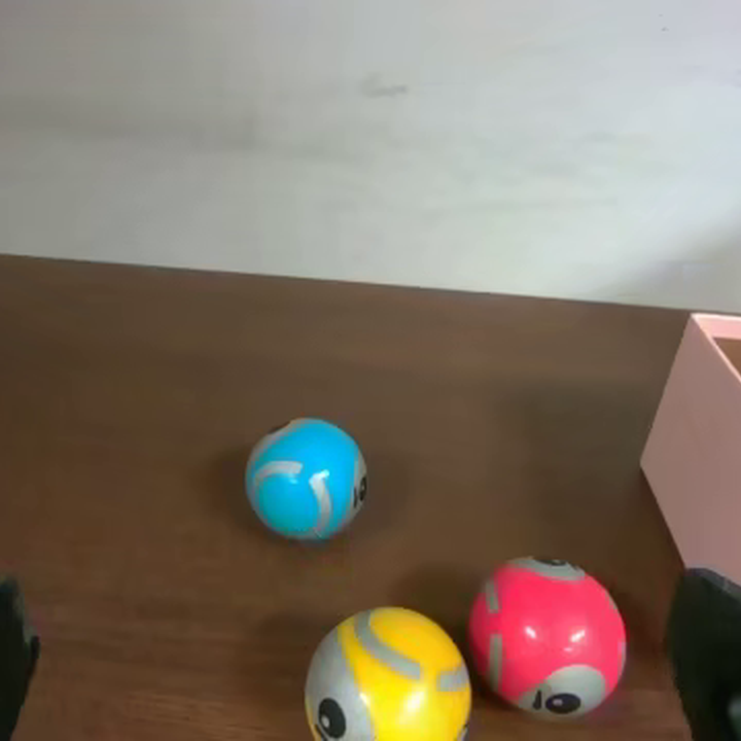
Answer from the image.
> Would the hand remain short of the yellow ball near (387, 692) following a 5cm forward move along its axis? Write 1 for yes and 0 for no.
1
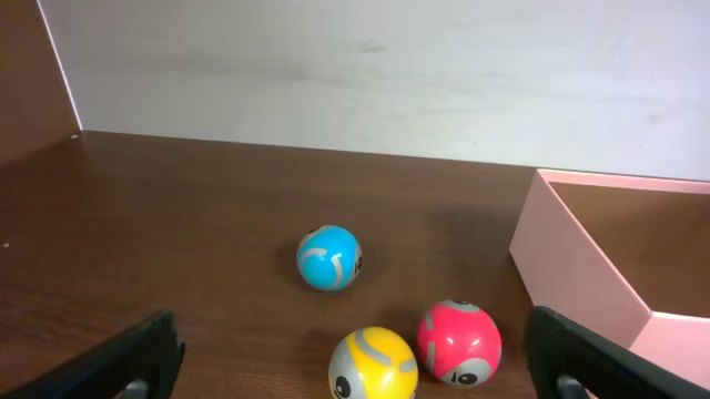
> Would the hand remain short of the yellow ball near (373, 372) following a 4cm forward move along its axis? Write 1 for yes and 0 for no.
1
